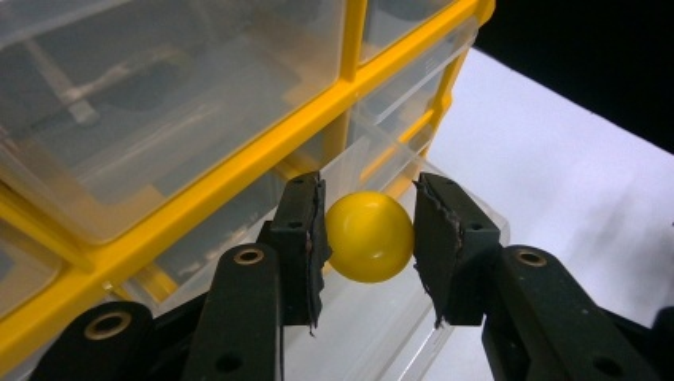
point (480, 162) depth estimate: 16.4 inches.
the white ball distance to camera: Not in the image.
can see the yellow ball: Yes.
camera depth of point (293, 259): 2.9 inches.
